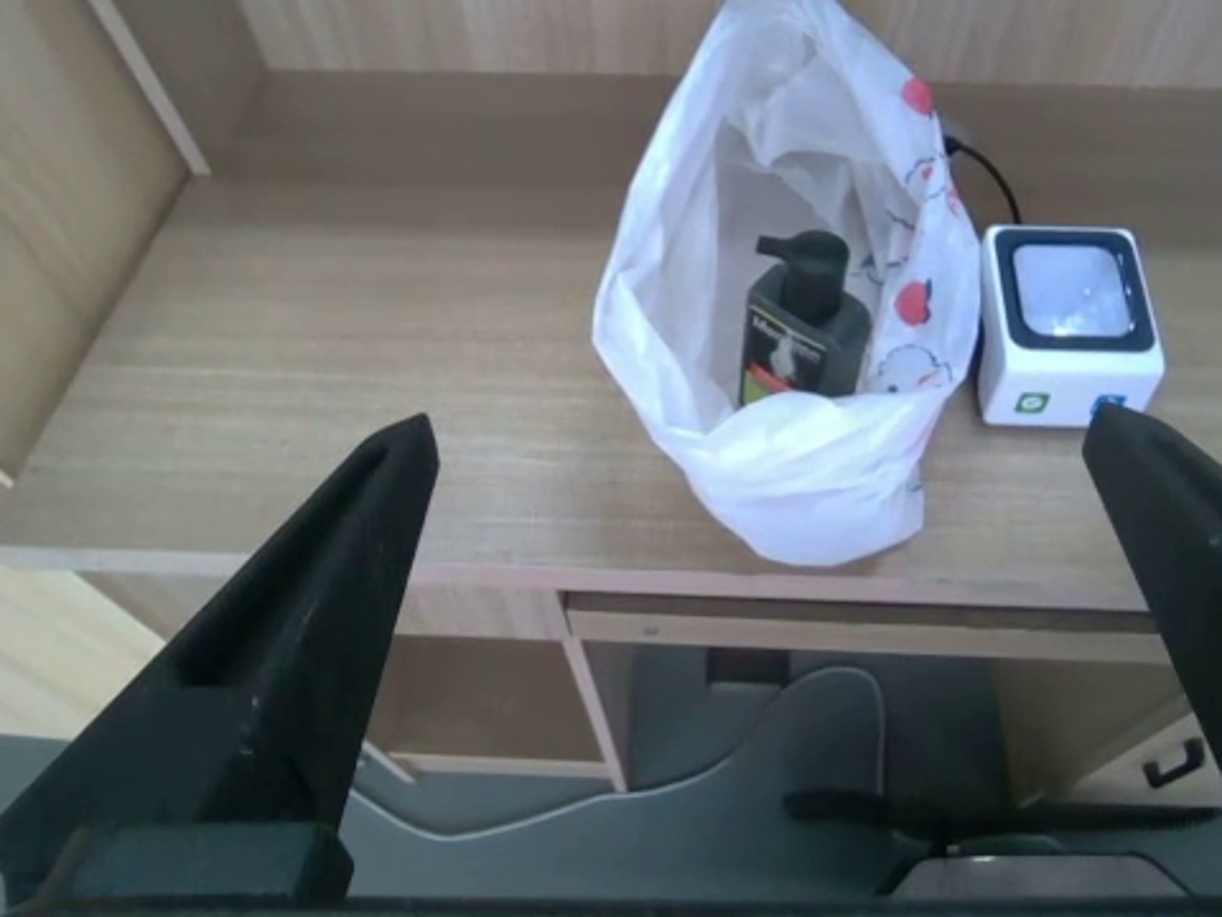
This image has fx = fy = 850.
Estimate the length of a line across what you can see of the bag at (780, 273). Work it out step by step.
Actual size ≈ 20.9 cm
Edges: (620, 226), (977, 332)
Size in pixels = sqrt((977 - 620)^2 + (332 - 226)^2) = 372 px
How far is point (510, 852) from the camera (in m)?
1.03
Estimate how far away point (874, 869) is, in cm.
101.6
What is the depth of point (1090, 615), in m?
0.51
